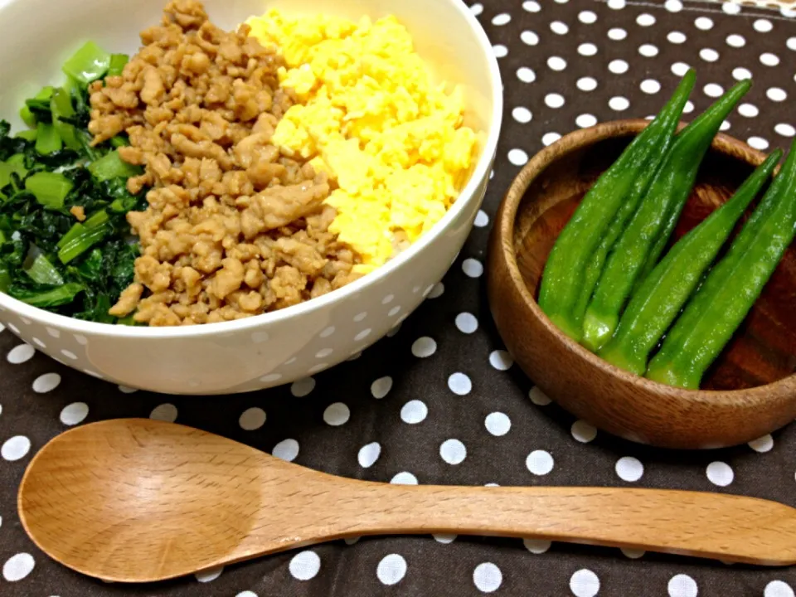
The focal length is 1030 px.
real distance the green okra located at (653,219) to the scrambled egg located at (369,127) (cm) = 8.7
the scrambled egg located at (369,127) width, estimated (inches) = 2.7
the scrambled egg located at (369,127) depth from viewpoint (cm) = 29.2
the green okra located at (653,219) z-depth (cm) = 30.0
